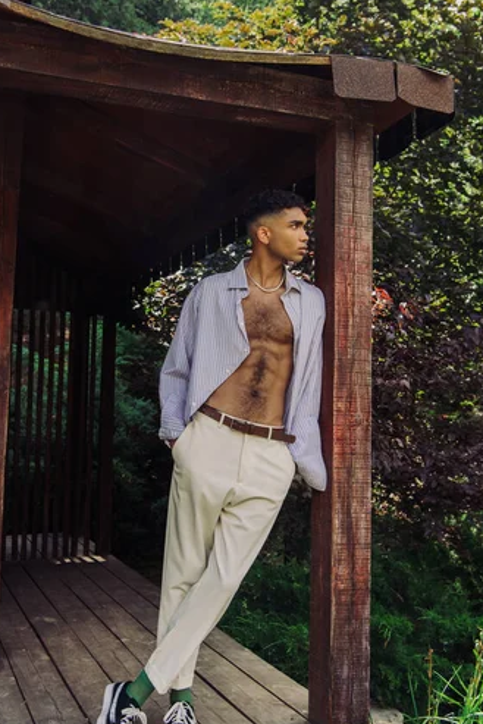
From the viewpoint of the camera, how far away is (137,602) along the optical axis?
4875 millimetres

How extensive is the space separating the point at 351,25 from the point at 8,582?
5448 mm

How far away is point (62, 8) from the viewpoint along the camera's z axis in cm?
1535

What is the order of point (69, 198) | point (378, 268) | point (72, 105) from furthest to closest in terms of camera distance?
point (378, 268), point (69, 198), point (72, 105)

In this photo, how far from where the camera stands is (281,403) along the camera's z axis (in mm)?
2982

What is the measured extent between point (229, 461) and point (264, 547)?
4247 mm

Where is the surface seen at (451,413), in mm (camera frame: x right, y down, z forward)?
(1549, 379, 6095)

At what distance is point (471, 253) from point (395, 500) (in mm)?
2233

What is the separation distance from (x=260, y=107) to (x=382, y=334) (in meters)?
2.89

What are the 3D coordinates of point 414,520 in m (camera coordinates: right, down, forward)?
(1.30, 1.19, 6.22)

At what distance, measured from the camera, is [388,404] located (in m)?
5.67

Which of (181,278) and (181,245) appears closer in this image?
(181,245)

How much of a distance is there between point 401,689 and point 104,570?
2.28 m

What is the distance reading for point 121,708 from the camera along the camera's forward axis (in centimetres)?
274

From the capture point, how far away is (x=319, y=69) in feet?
9.96

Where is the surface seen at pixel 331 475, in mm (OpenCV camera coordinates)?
(331, 418, 3047)

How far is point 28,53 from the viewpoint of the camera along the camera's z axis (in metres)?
2.71

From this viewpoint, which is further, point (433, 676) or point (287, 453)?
point (433, 676)

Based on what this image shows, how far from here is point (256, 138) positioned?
380 cm

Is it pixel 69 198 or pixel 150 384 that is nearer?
pixel 69 198

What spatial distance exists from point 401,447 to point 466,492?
0.55 m

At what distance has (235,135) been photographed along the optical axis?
3855mm

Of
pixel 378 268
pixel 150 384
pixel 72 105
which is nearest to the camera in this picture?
pixel 72 105
